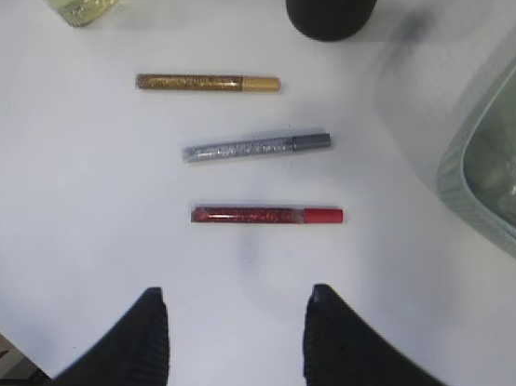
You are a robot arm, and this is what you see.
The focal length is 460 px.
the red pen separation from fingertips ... 0.27 metres
